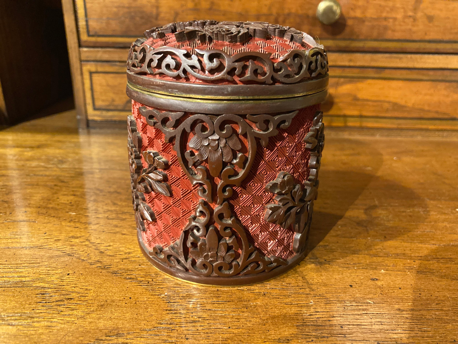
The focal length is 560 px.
How far is the box lid from where the picture was taken (centimeters)? No need to be exact. Use a full sentence. Answer: The estimated depth of the box lid from the camera is 23 centimetres.
How far is the cylindrical lidded jar from where the picture was taken (centimeters)? No need to be exact. Use a full sentence. Answer: The estimated depth of the cylindrical lidded jar from the camera is 24 centimetres.
How far is the spot at (246,225) from where the picture was taken (centimeters)? No need to be exact. Use a full sentence. Answer: The estimated depth of the spot at (246,225) from the camera is 26 centimetres.
How far is the spot at (213,256) from where the picture was taken (centimeters)? No need to be exact. Use a full sentence. Answer: The estimated depth of the spot at (213,256) from the camera is 26 centimetres.
How far is the spot at (248,294) from where the picture was taken (centimeters)? No need to be exact. Use a full sentence. Answer: The estimated depth of the spot at (248,294) from the camera is 26 centimetres.
